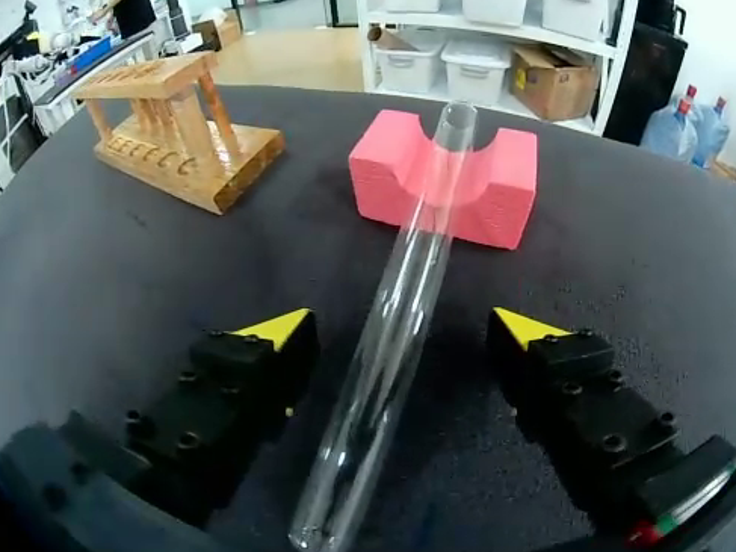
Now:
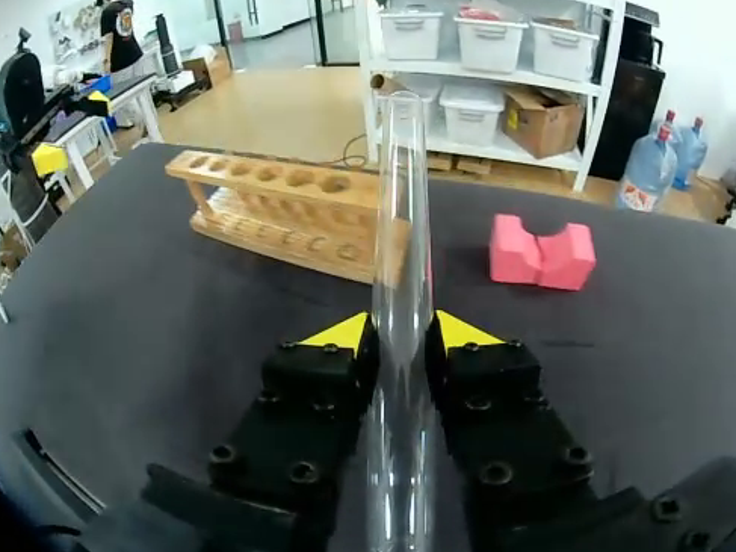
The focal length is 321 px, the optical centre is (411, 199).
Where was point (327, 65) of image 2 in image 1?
[337, 26]
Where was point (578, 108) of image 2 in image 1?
[591, 71]
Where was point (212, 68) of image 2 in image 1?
[221, 30]
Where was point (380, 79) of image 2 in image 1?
[377, 31]
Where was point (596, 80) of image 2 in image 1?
[611, 42]
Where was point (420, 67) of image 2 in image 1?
[421, 19]
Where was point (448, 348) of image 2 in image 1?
on the gripper
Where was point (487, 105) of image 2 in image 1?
[492, 61]
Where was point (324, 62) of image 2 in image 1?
[335, 23]
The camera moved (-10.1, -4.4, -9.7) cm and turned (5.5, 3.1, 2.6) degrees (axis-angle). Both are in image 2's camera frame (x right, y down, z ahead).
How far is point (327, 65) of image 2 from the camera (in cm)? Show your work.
In image 1: (337, 26)
Lens distortion: too large to triangulate
Estimated depth ≈ 337.0 cm
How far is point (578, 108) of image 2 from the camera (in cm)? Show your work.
In image 1: (591, 71)
Lens distortion: too large to triangulate
Estimated depth ≈ 138.0 cm
